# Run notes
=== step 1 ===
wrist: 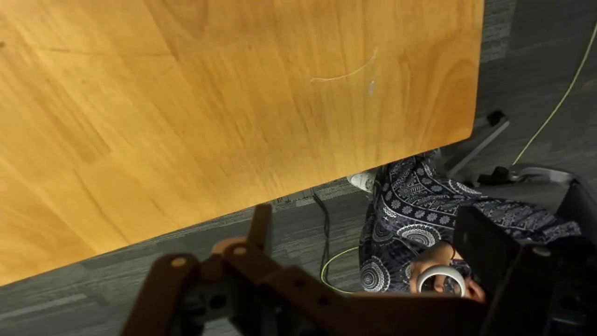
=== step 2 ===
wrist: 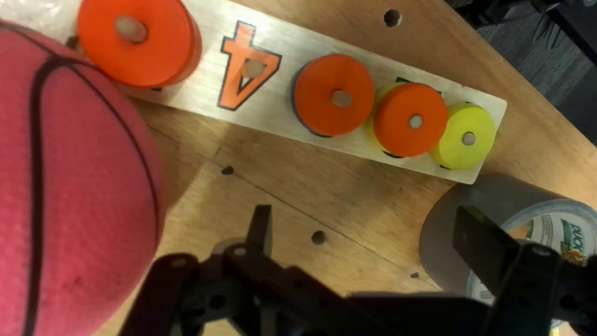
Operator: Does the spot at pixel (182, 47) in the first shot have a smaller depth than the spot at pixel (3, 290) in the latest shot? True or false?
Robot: false
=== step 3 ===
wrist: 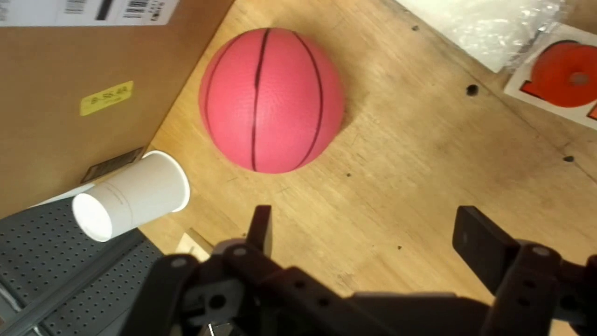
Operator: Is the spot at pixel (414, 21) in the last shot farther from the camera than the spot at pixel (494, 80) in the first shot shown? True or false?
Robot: false
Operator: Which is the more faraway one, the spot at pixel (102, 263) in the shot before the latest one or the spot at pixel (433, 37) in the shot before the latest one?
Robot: the spot at pixel (433, 37) in the shot before the latest one
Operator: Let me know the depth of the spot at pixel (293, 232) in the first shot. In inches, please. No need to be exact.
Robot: 66 inches
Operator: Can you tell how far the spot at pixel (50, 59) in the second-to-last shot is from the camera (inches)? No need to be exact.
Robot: 4 inches
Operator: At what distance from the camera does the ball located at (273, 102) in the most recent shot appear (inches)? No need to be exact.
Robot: 9 inches
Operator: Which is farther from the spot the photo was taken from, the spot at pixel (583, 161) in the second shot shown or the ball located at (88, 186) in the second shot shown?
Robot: the spot at pixel (583, 161) in the second shot shown
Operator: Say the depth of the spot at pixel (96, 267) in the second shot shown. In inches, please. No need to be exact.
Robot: 4 inches
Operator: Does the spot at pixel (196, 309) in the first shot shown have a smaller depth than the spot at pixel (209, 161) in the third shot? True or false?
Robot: true
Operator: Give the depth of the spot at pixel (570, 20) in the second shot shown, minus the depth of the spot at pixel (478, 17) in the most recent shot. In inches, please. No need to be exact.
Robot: 4 inches
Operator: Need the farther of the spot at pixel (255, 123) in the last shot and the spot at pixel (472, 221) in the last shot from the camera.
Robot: the spot at pixel (255, 123) in the last shot
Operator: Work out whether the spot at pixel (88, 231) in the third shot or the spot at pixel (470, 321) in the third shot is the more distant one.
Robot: the spot at pixel (88, 231) in the third shot
